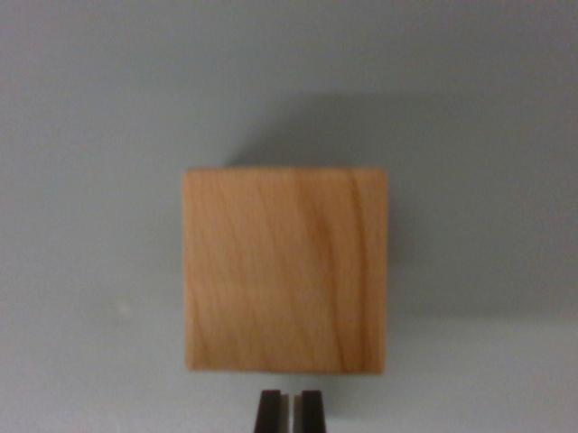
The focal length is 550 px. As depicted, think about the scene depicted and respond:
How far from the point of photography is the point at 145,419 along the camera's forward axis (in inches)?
6.54

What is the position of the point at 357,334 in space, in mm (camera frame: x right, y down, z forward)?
(14, 24, 118)

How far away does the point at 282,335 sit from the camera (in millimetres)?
119

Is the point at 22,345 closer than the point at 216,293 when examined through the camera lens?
No

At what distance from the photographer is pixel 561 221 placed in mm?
158

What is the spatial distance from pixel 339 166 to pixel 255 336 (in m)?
0.061

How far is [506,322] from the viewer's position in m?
0.161

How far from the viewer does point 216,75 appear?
15.7cm

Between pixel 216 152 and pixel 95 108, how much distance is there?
0.120ft

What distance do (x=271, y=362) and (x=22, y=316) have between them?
88 mm

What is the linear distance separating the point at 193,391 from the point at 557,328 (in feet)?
0.354

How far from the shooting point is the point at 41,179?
161 millimetres

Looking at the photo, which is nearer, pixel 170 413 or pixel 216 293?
pixel 216 293

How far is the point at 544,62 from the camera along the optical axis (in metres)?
0.155

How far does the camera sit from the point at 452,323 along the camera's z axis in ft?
0.530

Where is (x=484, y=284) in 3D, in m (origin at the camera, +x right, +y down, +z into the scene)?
(0.055, 0.018, 0.160)

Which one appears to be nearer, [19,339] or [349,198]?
[349,198]

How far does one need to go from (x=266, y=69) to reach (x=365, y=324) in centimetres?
7.9

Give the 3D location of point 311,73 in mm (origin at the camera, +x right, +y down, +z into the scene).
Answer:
(5, -42, 157)

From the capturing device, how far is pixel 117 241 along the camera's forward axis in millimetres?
162

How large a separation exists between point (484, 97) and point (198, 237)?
0.301 ft
